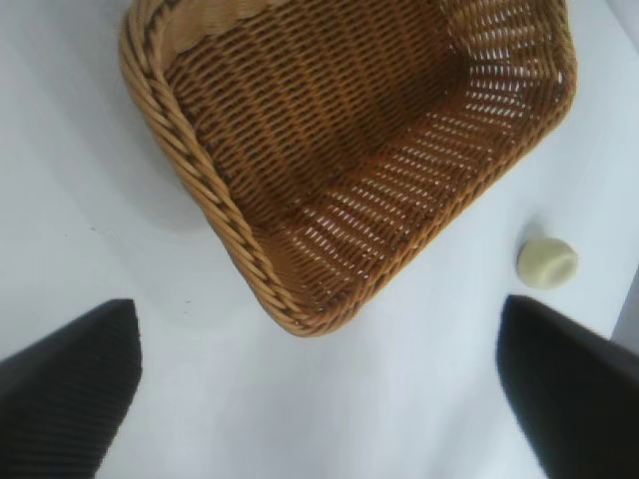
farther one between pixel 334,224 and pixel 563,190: pixel 563,190
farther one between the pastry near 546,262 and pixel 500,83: the pastry near 546,262
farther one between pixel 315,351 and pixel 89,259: pixel 315,351
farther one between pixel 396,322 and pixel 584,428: pixel 396,322
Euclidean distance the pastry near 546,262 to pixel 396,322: 18.2cm
